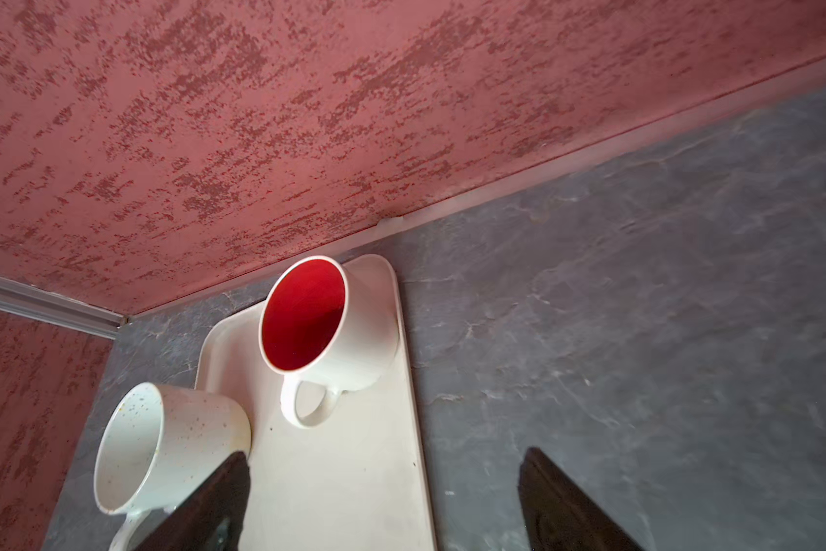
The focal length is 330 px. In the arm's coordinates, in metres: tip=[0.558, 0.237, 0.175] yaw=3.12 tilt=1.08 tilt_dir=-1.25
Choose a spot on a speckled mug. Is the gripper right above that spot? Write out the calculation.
Speckled mug: pixel (173, 433)
Where the gripper would land: (506, 475)
Gap right in the picture ≈ -0.220 m
Gap up in the picture ≈ 0.029 m
Picture right, in the arm's axes = (cos(yaw), sin(yaw)) = (cos(3.12), sin(3.12)) = (-1.000, 0.022)
Picture up, in the arm's axes = (-sin(yaw), cos(yaw)) = (-0.022, -1.000)
Move = gap right × picture right + gap up × picture up = -0.220 × (-1.000, 0.022) + 0.029 × (-0.022, -1.000) = (0.219, -0.034) m
Goal = tip + move = (0.558, 0.237) + (0.219, -0.034) = (0.777, 0.203) m
Distance to move = √(0.219² + (-0.034)²) = 0.222 m
Lined up (within 0.02 m)? 0.222 ≥ 0.02, so no
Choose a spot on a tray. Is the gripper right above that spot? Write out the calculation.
Tray: pixel (339, 512)
Where the gripper would land: (506, 475)
Gap right in the picture ≈ -0.129 m
Gap up in the picture ≈ -0.021 m
Picture right, in the arm's axes = (cos(yaw), sin(yaw)) = (cos(3.12), sin(3.12)) = (-1.000, 0.022)
Picture up, in the arm's axes = (-sin(yaw), cos(yaw)) = (-0.022, -1.000)
Move = gap right × picture right + gap up × picture up = -0.129 × (-1.000, 0.022) + (-0.021) × (-0.022, -1.000) = (0.129, 0.018) m
Goal = tip + move = (0.558, 0.237) + (0.129, 0.018) = (0.687, 0.255) m
Distance to move = √(0.129² + 0.018²) = 0.130 m
Lined up (within 0.02 m)? 0.130 ≥ 0.02, so no
